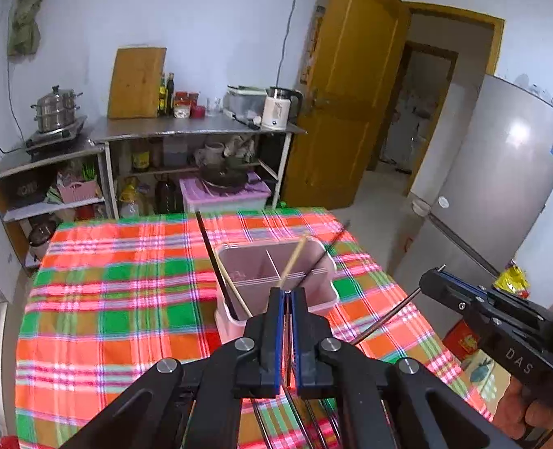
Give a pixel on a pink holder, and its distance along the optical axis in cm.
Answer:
(276, 271), 32.5 cm

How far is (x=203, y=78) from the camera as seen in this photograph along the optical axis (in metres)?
1.368

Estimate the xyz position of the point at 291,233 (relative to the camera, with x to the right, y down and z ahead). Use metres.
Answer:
(0.035, 0.021, 0.608)

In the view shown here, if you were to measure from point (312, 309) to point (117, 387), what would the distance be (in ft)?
0.970

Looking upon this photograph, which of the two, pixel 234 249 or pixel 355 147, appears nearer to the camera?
pixel 234 249

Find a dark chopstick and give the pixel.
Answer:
[325,253]

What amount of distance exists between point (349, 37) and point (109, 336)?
183.7 cm

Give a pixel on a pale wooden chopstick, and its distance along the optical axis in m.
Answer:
(296,255), 0.298 m

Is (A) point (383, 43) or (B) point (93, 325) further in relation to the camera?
(A) point (383, 43)

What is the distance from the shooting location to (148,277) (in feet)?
1.316

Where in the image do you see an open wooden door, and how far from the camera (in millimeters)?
(345, 100), 1562 millimeters

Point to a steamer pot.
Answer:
[56,108]

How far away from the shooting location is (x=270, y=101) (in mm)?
1273

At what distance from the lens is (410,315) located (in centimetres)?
42.7

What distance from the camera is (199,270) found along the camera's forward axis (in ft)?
1.434

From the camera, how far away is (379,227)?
2134mm

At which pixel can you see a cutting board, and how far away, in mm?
[137, 84], 1139 mm

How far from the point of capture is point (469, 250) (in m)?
0.901

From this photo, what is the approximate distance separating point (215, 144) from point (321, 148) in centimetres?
74.6

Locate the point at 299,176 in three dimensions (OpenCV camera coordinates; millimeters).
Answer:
(163, -347, 1781)

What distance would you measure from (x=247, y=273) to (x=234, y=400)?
0.950 ft

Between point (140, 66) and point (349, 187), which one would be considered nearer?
point (140, 66)

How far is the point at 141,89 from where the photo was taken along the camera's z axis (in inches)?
45.90
